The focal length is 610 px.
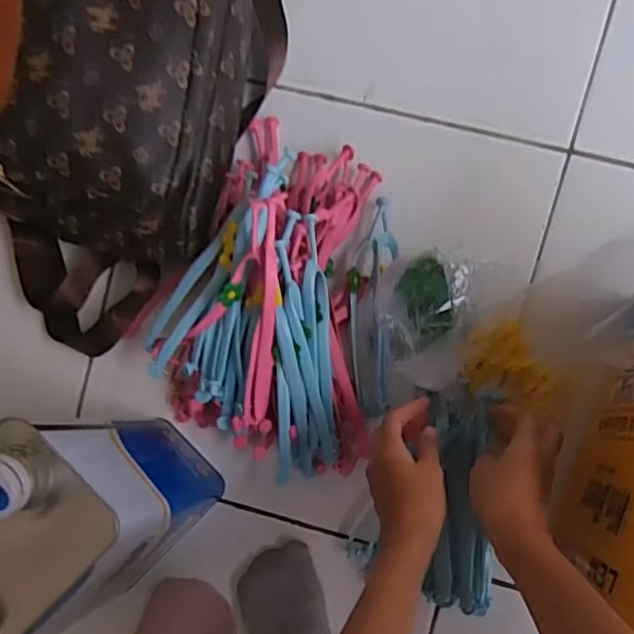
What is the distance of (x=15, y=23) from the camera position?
0.503m

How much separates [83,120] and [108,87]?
0.099ft

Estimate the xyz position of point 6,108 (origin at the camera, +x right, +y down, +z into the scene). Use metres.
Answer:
(-0.232, -0.146, 0.510)

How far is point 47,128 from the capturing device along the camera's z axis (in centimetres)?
50.7

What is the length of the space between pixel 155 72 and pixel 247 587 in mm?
434

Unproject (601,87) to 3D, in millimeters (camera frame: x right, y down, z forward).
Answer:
(354, -267, 840)

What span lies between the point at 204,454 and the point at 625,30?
706 mm

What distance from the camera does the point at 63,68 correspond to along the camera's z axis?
0.499m

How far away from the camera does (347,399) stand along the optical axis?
1.838 feet

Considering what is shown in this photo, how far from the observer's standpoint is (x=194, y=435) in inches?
23.26

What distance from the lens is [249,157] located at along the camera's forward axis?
24.66 inches

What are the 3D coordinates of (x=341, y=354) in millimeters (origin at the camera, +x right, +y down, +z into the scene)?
(22, 40, 552)

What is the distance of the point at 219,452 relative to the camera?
0.588 m

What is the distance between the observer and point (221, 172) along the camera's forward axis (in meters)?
0.561

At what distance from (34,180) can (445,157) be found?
13.97 inches

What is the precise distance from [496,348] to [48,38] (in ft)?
1.377

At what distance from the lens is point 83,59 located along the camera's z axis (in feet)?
1.637
